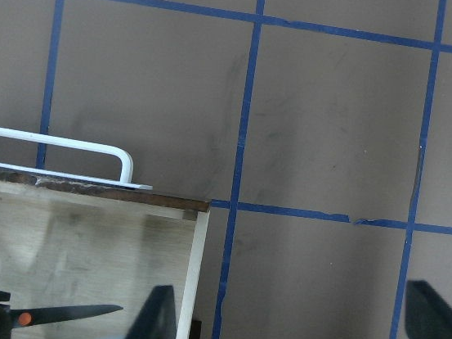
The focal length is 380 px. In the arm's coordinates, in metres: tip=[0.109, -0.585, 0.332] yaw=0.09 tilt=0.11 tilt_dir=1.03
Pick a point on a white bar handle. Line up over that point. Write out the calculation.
White bar handle: pixel (7, 133)
Spot straight below the gripper: (252, 196)
Error right in the image ≈ -0.222 m
Error up in the image ≈ 0.080 m
Image right, in the arm's axes = (cos(yaw), sin(yaw)) = (cos(0.09), sin(0.09)) = (0.996, 0.090)
Image up, in the arm's axes = (-sin(yaw), cos(yaw)) = (-0.090, 0.996)
Move = error right × image right + error up × image up = -0.222 × (0.996, 0.090) + 0.080 × (-0.090, 0.996) = (-0.228, 0.060) m
Goal = tip + move = (0.109, -0.585) + (-0.228, 0.060) = (-0.119, -0.525) m
Length of the move = √((-0.228)² + 0.060²) = 0.236 m
Lined up before the move (within 0.02 m)? 0.236 ≥ 0.02, so no
